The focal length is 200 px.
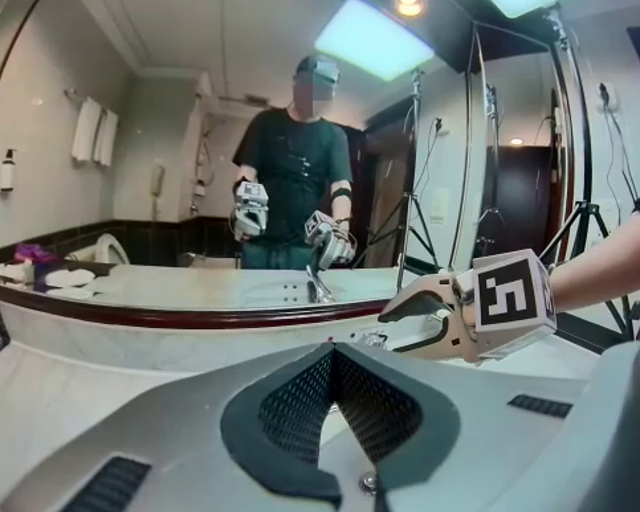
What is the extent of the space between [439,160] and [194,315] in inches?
47.06

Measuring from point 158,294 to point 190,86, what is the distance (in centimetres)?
167.7

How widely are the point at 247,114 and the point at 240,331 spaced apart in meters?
2.26

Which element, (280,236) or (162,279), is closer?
(162,279)

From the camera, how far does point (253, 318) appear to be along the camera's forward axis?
0.32 metres

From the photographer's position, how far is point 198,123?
139.4 cm

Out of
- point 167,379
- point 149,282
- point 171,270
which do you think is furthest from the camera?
point 171,270

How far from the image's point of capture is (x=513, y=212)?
604 mm

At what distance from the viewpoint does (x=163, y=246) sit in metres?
1.44

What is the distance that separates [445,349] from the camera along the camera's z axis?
0.596 ft

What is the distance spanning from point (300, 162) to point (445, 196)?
0.74 metres

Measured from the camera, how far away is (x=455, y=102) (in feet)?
2.47

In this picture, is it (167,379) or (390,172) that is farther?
(390,172)

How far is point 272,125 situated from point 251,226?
20.46 inches

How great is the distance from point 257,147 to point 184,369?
82.2cm

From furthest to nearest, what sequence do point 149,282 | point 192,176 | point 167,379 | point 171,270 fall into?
point 192,176 > point 171,270 > point 149,282 > point 167,379

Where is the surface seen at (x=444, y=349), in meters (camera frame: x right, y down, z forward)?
(0.132, 0.104, 0.183)

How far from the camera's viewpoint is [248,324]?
32.0 cm

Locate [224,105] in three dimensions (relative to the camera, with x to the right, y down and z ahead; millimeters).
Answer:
(-975, -1481, 1584)

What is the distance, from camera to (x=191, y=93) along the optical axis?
1165mm

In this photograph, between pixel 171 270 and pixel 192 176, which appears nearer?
pixel 171 270

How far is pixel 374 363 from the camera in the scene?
87mm

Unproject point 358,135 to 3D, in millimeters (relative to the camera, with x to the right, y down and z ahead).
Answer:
(397, -1280, 1875)
